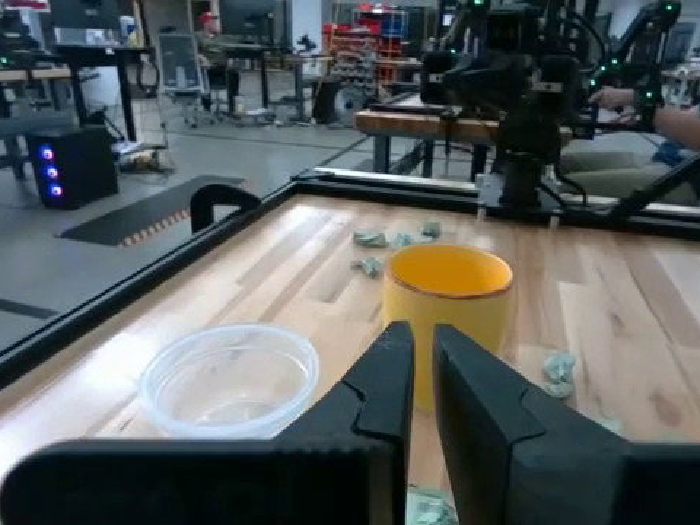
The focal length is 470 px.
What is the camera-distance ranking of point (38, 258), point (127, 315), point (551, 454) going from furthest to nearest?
point (38, 258) > point (127, 315) > point (551, 454)

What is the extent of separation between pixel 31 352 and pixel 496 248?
49.9 cm

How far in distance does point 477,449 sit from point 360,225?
61.3 cm

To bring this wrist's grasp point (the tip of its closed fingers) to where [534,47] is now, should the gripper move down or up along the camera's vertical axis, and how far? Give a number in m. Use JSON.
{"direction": "up", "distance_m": 0.261}

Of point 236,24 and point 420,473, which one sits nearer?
point 420,473

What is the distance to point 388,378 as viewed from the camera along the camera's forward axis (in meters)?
0.077

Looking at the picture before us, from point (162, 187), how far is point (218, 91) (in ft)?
5.258

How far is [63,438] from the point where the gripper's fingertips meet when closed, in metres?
0.300

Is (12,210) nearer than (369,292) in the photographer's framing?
No

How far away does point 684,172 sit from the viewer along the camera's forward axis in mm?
596

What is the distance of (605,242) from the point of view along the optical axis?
62.7cm

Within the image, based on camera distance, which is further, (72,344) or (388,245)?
(388,245)

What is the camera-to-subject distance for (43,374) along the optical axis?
37.1 centimetres

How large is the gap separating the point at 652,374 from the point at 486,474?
0.381m

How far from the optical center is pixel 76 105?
11.580 ft

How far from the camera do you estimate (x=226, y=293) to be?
1.606 feet

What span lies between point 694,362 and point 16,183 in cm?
444.8

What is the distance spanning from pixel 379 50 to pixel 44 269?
10.439 ft

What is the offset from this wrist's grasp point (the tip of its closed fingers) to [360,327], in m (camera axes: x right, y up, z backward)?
(-0.007, -0.040, -0.326)

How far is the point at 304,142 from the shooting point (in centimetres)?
441.9

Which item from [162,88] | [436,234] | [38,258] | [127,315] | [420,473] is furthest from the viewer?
[162,88]

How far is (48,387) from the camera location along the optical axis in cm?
35.8

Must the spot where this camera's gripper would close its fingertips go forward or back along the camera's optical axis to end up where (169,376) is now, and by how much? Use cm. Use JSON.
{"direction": "forward", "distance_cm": 19.8}

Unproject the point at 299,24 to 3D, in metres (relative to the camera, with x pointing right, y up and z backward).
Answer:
(-0.474, 2.287, -4.574)

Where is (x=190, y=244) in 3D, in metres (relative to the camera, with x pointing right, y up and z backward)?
(-0.187, 0.021, -0.570)

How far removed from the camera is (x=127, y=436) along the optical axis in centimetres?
31.2

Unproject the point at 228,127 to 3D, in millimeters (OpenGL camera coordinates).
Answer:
(-1254, 1402, -5015)
